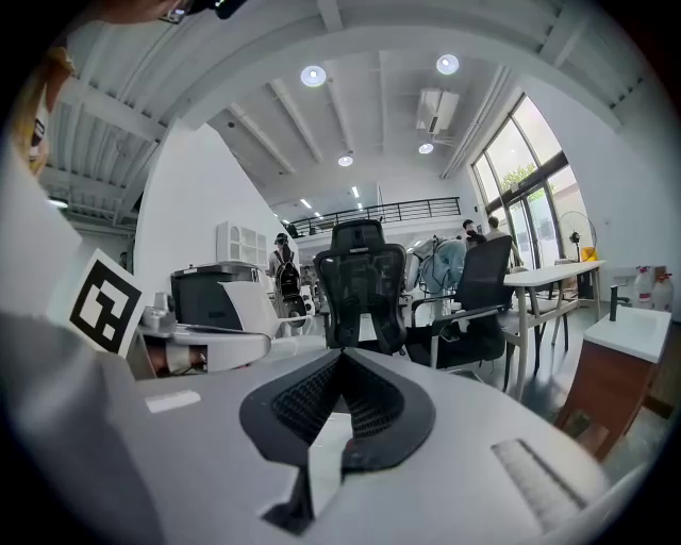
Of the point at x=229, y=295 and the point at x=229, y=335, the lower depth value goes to the point at x=229, y=335.
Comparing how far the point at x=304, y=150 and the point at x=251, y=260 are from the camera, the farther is the point at x=304, y=150.
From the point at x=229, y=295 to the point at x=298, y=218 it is 6.01 m.
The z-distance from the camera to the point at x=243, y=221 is 2.67 m.
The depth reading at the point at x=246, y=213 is 2.77 m.
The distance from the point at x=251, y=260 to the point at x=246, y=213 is 1.00 m.
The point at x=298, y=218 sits 6.20 m from the camera.
